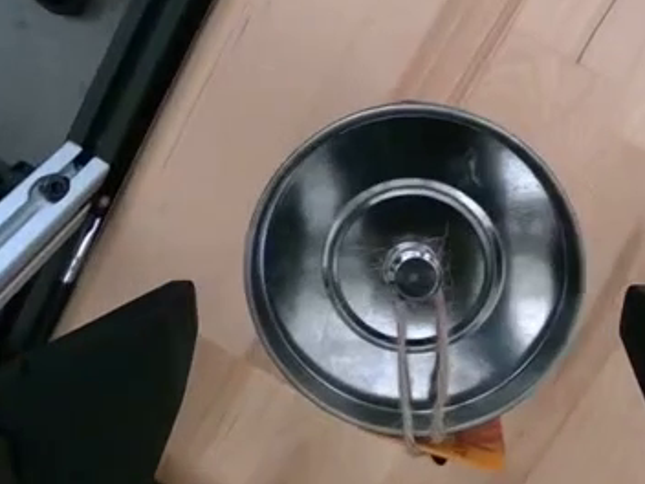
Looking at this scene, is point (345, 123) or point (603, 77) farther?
point (603, 77)

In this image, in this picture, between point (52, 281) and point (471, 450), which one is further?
point (52, 281)

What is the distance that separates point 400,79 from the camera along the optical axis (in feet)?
0.693

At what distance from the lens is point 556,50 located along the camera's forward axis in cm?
20.1

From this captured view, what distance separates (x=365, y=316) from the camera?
0.140 m

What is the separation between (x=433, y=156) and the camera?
13.0cm

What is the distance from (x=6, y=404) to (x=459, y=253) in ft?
0.311

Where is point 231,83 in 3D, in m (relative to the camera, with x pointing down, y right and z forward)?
(-0.059, -0.033, 0.221)

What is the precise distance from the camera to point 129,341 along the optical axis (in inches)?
3.31

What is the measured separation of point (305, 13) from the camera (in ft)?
0.697

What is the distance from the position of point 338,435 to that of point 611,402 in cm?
10.6

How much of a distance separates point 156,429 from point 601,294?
176 millimetres

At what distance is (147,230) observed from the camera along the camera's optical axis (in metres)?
0.237

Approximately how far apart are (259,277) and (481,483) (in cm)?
14.9

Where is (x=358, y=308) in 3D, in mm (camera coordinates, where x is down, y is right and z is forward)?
(15, 9, 140)

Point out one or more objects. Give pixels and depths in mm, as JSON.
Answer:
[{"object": "silver tin", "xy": [415, 270], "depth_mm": 131}]

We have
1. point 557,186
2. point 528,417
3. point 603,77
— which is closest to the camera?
point 557,186

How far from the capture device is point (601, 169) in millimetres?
206
